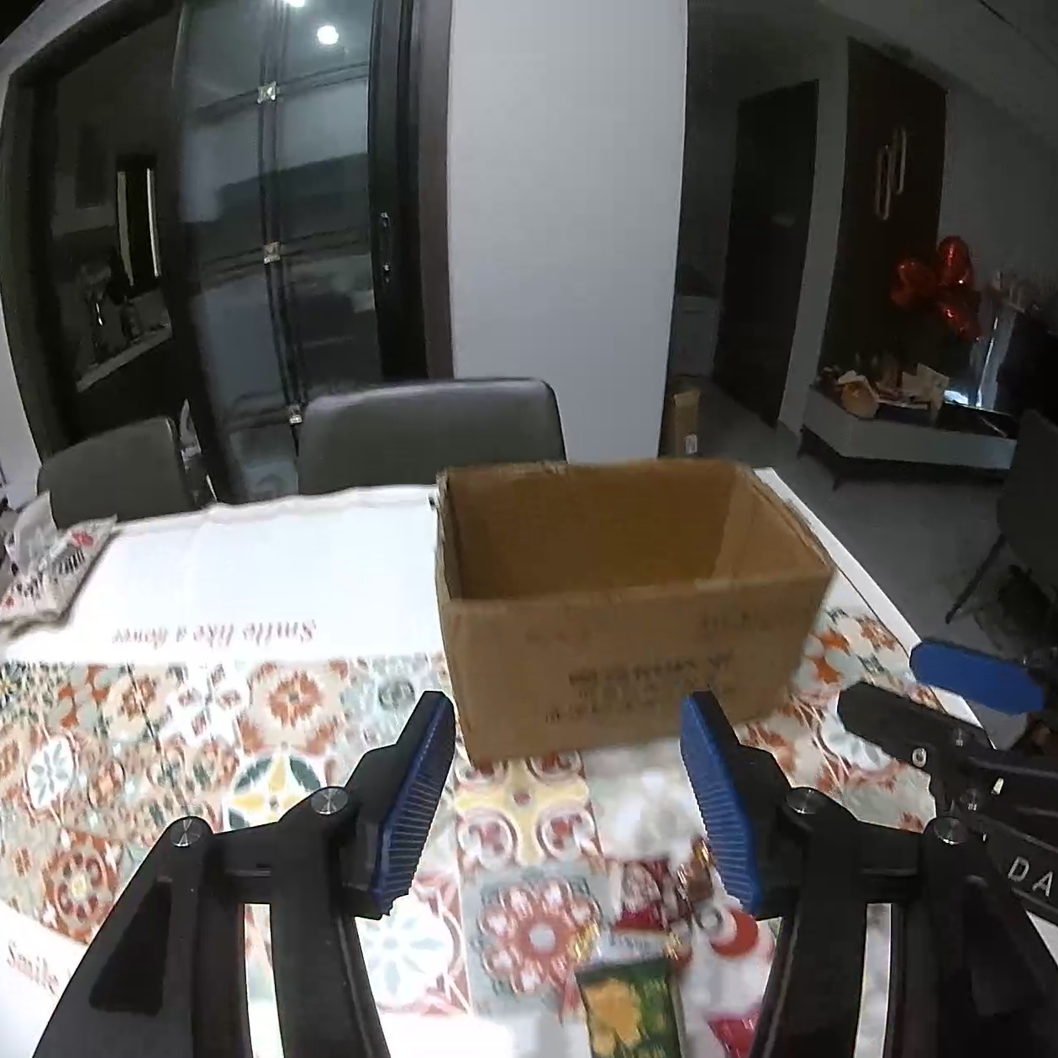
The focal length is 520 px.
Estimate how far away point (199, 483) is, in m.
1.89
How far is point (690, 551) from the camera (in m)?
0.43
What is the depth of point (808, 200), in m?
1.91
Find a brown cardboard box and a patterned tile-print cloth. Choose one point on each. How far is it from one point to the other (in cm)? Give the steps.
Brown cardboard box: at (664, 612), depth: about 26.6 cm
Patterned tile-print cloth: at (458, 946), depth: about 23.9 cm
Gap in the image plane: about 22.8 cm
Depth gap = 26.6 - 23.9 = 2.7 cm
Total distance = sqrt(gap in the image plane^2 + depth gap^2) = sqrt(22.8^2 + 2.7^2) = 23.0 cm
